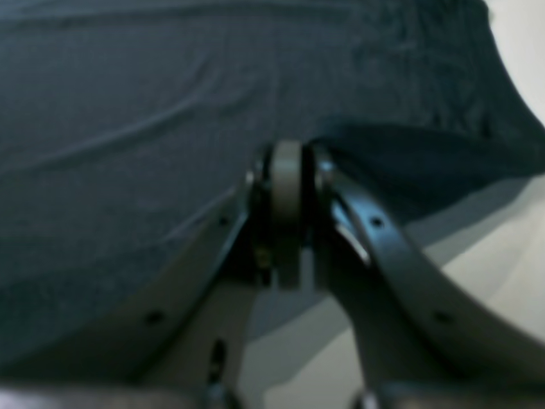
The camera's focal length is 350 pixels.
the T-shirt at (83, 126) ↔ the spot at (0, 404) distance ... 11.3 inches
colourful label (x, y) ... Not found
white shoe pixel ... Not in this picture
